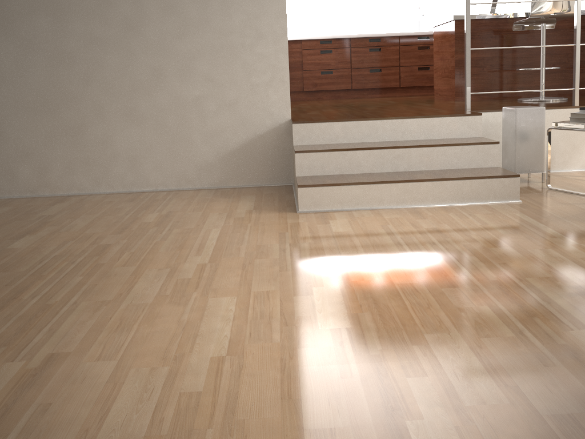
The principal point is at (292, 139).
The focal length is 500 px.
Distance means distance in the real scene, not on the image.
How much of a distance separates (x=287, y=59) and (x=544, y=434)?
105 inches

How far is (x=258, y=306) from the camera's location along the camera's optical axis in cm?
158

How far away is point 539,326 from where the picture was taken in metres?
1.38

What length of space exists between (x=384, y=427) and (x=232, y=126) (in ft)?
8.29

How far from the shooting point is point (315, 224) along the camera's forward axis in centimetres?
246

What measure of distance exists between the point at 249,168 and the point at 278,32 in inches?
36.9

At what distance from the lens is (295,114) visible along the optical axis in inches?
149

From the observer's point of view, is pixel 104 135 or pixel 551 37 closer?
pixel 104 135

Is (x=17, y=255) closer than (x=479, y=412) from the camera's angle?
No

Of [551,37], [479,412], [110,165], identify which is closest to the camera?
[479,412]

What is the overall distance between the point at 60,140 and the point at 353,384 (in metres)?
2.83

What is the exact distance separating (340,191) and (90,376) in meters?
1.66

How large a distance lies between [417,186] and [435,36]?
9.58ft

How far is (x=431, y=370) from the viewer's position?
1.20 metres

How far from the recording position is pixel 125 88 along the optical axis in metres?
3.32

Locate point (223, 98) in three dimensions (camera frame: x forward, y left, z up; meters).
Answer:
(3.35, 0.46, 0.28)

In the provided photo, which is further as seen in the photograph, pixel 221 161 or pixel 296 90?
pixel 296 90

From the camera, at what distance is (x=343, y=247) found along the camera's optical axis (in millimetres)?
2099

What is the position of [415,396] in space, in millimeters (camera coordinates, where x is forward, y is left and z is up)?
(1103, -270, -567)

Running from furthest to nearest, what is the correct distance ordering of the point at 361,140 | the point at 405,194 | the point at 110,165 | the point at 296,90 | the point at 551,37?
1. the point at 296,90
2. the point at 551,37
3. the point at 110,165
4. the point at 361,140
5. the point at 405,194

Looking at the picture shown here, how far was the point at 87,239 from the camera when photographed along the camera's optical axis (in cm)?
237

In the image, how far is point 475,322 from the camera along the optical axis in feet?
4.67

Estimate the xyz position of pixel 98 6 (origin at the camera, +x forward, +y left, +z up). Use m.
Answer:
(3.26, 1.26, 0.87)
